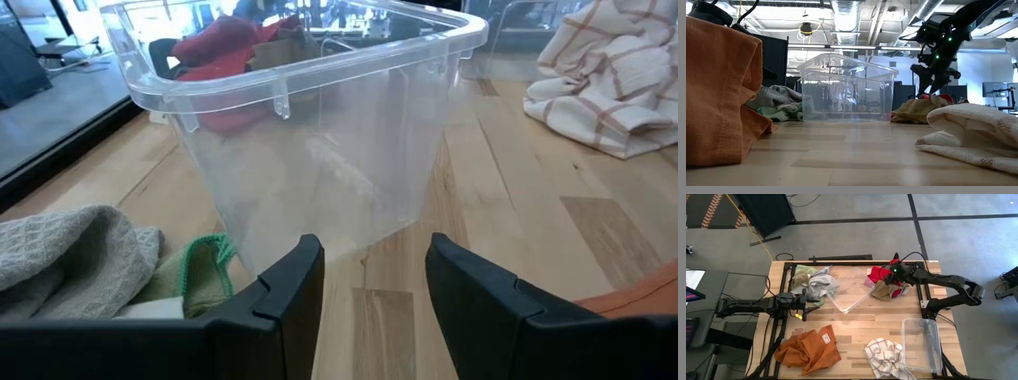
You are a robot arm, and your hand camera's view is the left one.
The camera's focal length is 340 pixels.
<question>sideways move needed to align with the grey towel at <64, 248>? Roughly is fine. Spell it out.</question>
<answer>left six inches</answer>
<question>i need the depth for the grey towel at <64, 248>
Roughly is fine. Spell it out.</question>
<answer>seven inches</answer>
